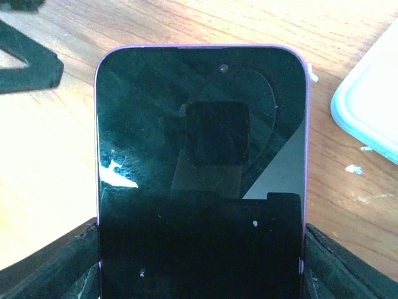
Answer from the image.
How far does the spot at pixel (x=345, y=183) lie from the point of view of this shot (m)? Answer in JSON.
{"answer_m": 0.109}
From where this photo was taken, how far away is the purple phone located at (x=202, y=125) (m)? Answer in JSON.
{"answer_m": 0.077}
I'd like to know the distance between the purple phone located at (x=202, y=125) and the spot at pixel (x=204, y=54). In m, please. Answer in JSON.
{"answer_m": 0.022}
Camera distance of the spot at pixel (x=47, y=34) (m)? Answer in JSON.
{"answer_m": 0.182}
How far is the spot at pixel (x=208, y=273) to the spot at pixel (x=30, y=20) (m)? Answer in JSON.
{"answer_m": 0.226}
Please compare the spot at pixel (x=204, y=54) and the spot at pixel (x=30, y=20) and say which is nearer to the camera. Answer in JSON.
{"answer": "spot at pixel (x=204, y=54)"}
